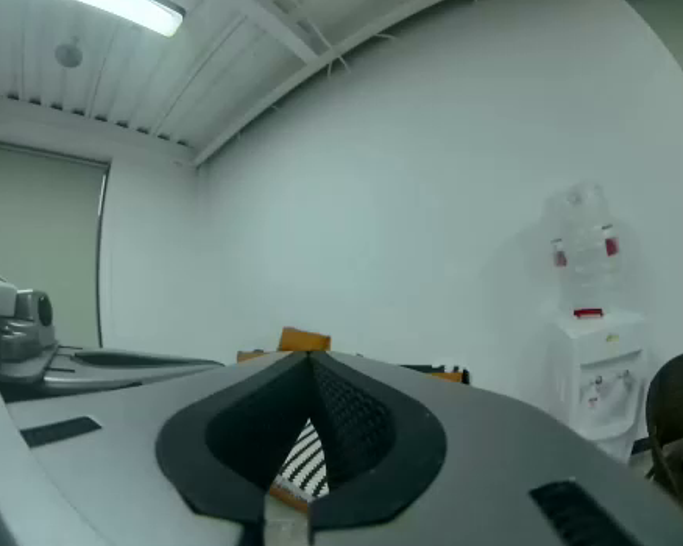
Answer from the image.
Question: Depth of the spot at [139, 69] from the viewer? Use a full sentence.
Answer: The camera's distance to the spot at [139, 69] comes out to 1.00 metres.

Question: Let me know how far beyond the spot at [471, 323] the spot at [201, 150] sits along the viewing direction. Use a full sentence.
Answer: The depth gap between the spot at [471, 323] and the farther spot at [201, 150] is 1.00 metres.

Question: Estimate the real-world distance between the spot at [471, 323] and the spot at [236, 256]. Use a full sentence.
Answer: The 3D distance between the spot at [471, 323] and the spot at [236, 256] comes to 1.83 metres.

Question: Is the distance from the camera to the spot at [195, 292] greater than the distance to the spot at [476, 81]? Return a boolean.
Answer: true

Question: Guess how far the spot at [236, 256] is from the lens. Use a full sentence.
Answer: From the lens, the spot at [236, 256] is about 1.98 metres away.

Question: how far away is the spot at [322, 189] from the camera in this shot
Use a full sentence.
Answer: The spot at [322, 189] lies at roughly 1.48 metres from the camera.

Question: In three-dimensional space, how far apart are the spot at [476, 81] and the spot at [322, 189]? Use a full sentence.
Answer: From the spot at [476, 81] to the spot at [322, 189] it is 1.12 metres.

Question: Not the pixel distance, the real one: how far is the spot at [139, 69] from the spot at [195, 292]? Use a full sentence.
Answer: The actual distance between the spot at [139, 69] and the spot at [195, 292] is close to 2.08 metres.

